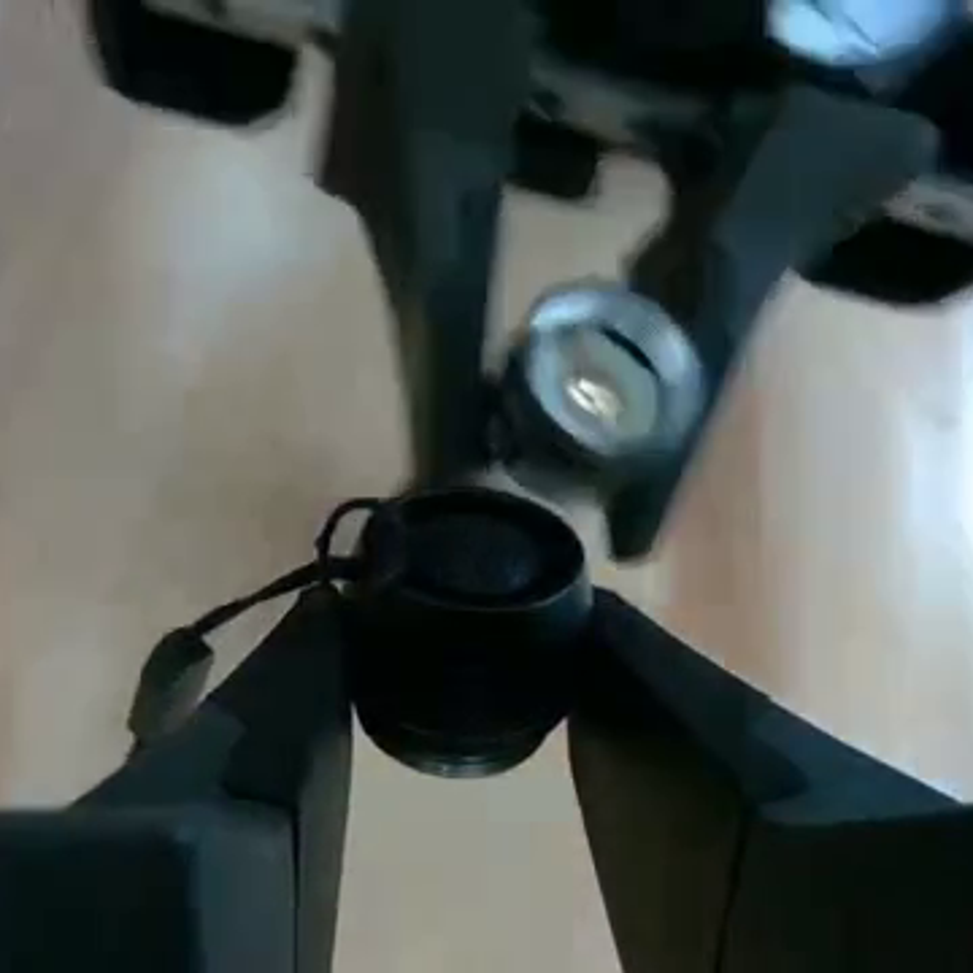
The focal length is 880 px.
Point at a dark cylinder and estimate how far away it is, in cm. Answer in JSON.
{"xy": [474, 590], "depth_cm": 9.1}
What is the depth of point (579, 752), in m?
0.09
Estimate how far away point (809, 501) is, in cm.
25.1
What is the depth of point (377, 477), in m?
0.23
